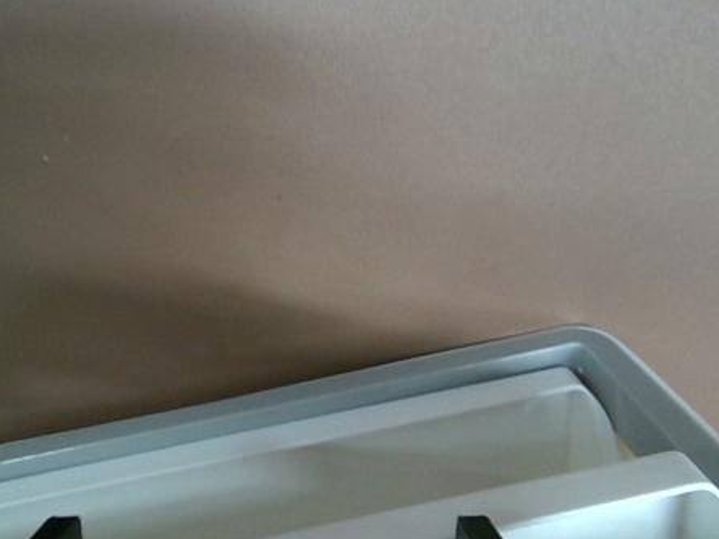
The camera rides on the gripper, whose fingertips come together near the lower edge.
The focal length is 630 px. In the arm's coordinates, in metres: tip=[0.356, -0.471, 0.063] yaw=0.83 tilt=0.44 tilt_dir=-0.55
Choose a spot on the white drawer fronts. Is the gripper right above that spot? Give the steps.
White drawer fronts: at (276, 463)
Going straight down, the gripper lands at: (273, 527)
Gap right in the picture ≈ 0.002 m
Gap up in the picture ≈ -0.012 m, after correcting for the viewing angle (in raw pixels, the point is above the landing spot)
Picture right, in the arm's axes = (cos(yaw), sin(yaw)) = (cos(0.83), sin(0.83)) = (0.675, 0.738)
Picture up, in the arm's axes = (-sin(yaw), cos(yaw)) = (-0.738, 0.675)
Move = gap right * picture right + gap up * picture up = 0.002 * (0.675, 0.738) + (-0.012) * (-0.738, 0.675) = (0.010, -0.007) m
New position = tip + move = (0.356, -0.471) + (0.010, -0.007) = (0.366, -0.478) m
Distance to move = sqrt(0.010^2 + (-0.007)^2) = 0.012 m
Lined up (within 0.02 m)? 0.012 < 0.02, so yes
